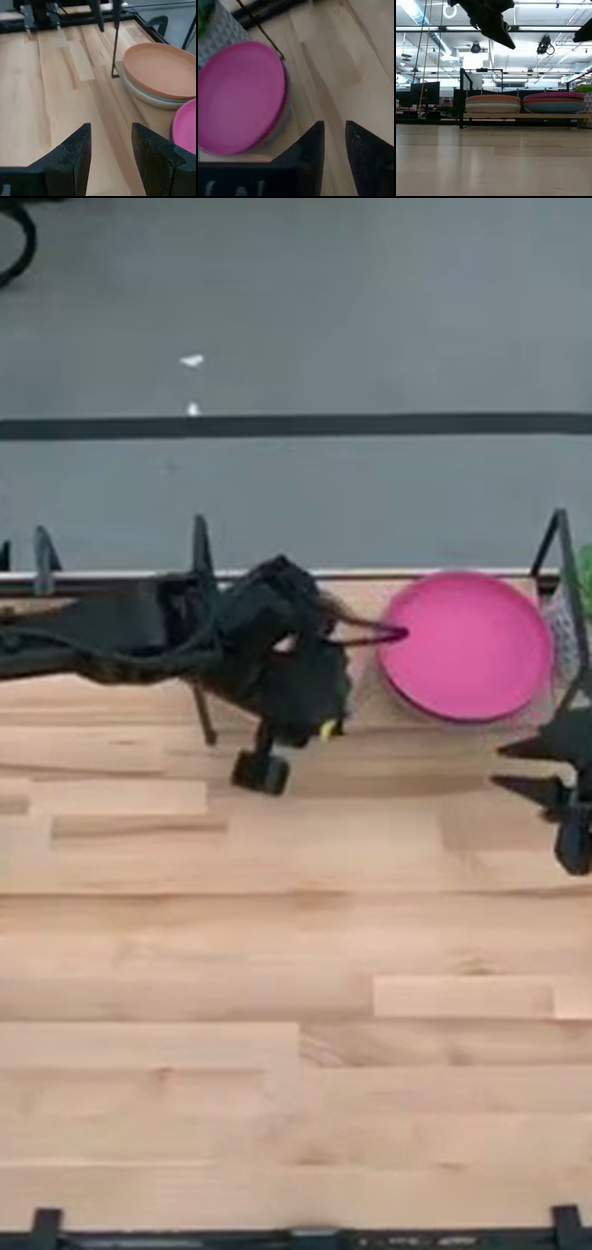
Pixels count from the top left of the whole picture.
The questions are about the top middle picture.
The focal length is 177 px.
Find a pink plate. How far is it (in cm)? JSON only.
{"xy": [236, 98], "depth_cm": 29.2}
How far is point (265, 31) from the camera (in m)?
0.449
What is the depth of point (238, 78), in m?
0.300
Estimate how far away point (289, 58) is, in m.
0.398
